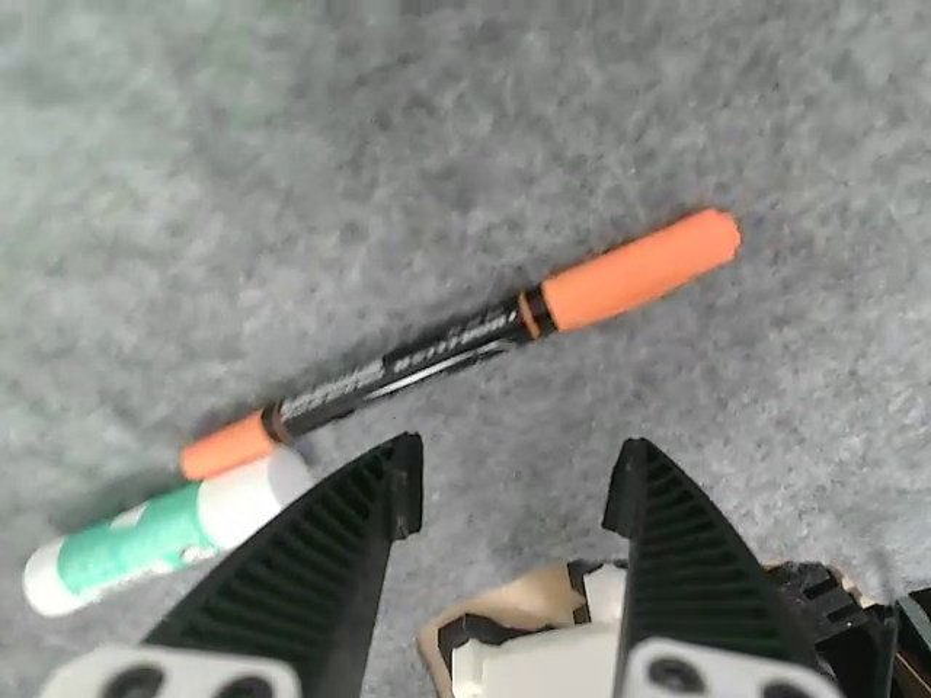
Tell me the width of the glue stick in the real world. A rough figure will do. Spell it out. -> two centimetres
